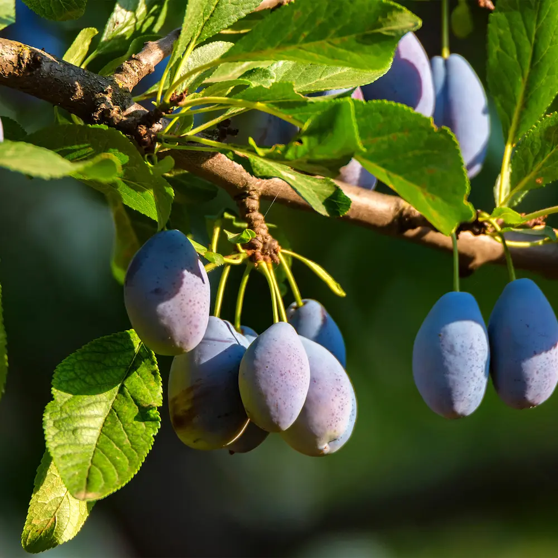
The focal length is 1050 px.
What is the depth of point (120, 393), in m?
0.325
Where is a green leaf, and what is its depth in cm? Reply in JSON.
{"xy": [104, 413], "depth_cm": 31.9}
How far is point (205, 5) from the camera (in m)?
0.305
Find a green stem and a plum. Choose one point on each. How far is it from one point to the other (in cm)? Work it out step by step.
Green stem: pixel (241, 296), depth: about 35.2 cm
Plum: pixel (208, 389), depth: about 32.1 cm
Difference across the image: about 2.9 cm
Depth difference = 35.2 - 32.1 = 3.1 cm
Total distance = sqrt(difference across the image^2 + depth difference^2) = sqrt(2.9^2 + 3.1^2) = 4.2 cm
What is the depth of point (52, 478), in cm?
33.3
